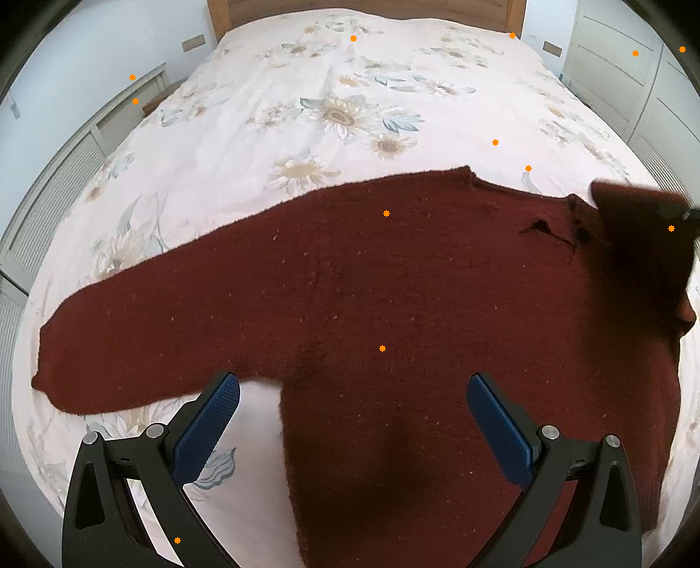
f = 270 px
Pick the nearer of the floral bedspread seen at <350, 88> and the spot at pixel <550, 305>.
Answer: It's the spot at pixel <550, 305>.
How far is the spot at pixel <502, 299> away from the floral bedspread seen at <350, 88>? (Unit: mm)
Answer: approx 509mm
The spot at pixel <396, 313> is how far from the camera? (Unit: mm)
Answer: 204mm, roughly.
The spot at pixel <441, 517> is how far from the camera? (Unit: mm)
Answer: About 134mm.
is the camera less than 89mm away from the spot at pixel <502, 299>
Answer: No.
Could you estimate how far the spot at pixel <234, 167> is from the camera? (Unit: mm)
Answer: Approximately 317mm.
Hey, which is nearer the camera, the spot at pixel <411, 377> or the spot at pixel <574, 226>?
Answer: the spot at pixel <411, 377>
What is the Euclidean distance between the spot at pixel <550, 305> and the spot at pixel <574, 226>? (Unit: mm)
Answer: The distance is about 140mm.
